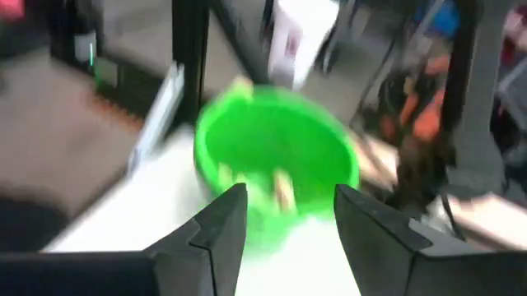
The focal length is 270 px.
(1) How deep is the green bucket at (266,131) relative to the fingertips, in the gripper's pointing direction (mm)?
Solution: 211mm.
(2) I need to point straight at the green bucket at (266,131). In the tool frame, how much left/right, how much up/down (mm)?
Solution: Left: 8mm; down: 37mm.
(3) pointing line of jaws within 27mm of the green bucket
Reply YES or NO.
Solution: NO.
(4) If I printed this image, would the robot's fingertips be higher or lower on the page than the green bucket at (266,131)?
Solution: Lower.
